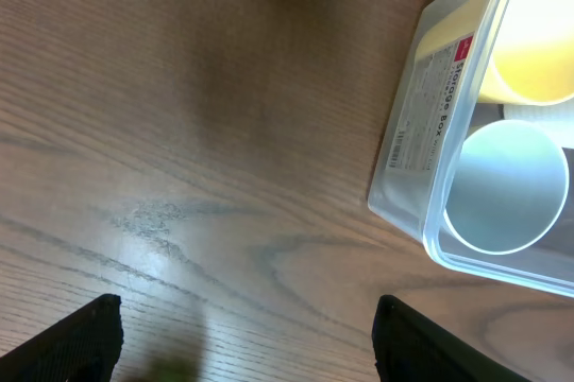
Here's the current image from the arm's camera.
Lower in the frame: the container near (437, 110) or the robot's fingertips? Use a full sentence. The robot's fingertips are lower in the frame.
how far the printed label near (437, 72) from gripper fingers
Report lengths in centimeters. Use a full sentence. Right now, the printed label near (437, 72) is 18.9 centimeters from the gripper tips.
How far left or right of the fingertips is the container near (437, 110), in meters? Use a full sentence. The lateral offset of the container near (437, 110) from the gripper fingertips is 0.109 meters to the right.
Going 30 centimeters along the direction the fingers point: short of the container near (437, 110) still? no
